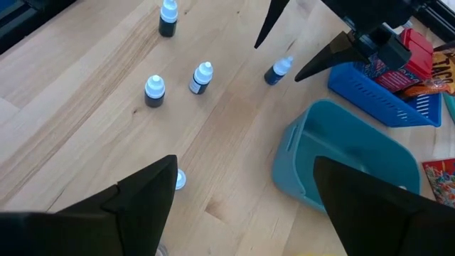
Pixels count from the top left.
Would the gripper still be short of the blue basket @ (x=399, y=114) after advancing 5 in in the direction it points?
yes
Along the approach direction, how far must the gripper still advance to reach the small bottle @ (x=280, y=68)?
7.2 in from the fingertips.
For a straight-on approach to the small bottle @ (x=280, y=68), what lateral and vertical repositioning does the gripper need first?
Go 2.1 in to the right and 0.9 in up.
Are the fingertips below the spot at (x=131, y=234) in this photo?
No.
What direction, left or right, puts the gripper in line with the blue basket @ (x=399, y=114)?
For the blue basket @ (x=399, y=114), it's right.
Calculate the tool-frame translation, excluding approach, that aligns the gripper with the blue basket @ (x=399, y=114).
In the gripper's frame, pointing the fingers straight at the blue basket @ (x=399, y=114) calls for a shift of 8.7 in to the right and 1.4 in down.
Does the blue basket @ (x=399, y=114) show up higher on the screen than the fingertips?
Yes.
